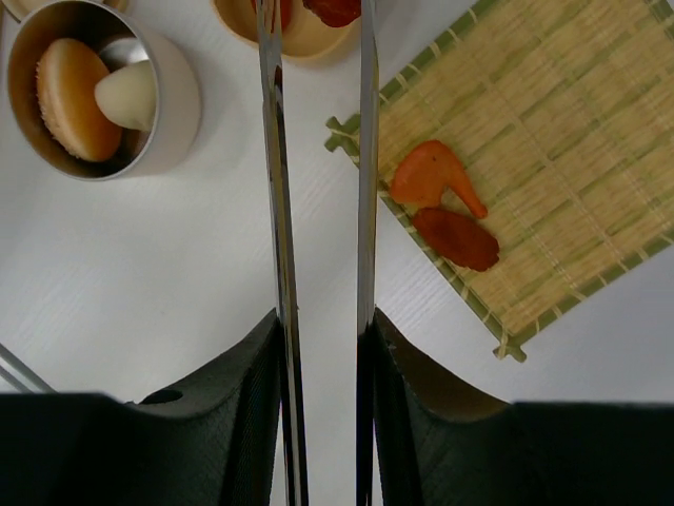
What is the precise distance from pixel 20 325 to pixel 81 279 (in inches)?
3.64

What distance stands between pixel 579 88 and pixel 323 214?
7.79 inches

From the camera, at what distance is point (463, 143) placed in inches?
11.55

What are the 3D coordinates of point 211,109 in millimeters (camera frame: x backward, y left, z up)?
(-323, 99, 116)

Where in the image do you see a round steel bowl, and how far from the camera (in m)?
[179,105], 0.287 m

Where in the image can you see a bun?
(68, 84)

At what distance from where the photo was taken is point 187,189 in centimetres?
34.1

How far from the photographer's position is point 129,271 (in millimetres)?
369

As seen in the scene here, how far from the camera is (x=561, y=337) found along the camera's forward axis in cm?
31.7

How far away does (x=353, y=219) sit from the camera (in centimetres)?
32.3

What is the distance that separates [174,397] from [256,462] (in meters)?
0.018

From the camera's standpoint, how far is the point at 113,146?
312mm

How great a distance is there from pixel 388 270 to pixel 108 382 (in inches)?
11.68

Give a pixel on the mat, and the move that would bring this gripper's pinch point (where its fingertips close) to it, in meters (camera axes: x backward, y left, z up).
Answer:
[548,158], offset (-0.139, -0.152, 0.089)

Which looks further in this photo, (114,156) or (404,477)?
(114,156)

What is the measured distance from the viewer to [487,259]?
0.971 feet

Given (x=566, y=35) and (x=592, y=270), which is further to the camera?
(x=592, y=270)

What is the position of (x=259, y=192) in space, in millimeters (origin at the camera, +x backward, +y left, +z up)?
(-331, 62, 52)

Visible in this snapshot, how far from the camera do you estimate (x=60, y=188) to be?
36.0 cm

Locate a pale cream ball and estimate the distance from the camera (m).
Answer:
(126,93), 0.274 m

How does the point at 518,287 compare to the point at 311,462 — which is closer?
the point at 518,287
